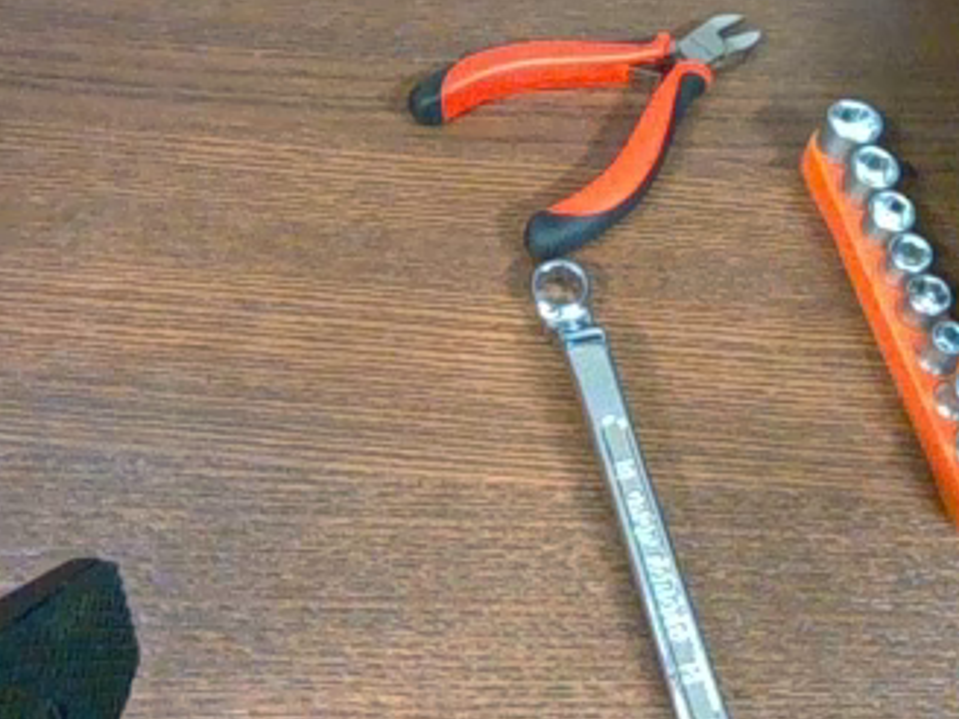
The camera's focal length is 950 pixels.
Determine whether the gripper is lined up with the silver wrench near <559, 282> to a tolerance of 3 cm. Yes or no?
No
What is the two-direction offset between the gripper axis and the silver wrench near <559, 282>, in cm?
0.6 cm left and 4.0 cm down
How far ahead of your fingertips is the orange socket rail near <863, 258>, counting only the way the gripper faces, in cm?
About 15.9 cm
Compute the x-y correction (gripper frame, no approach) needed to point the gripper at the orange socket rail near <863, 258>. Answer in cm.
7.5 cm right and 3.7 cm down
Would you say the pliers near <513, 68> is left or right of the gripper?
Left
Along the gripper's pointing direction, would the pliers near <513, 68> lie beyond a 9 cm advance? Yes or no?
Yes
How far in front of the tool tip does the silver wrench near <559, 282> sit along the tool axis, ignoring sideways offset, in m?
About 0.151 m
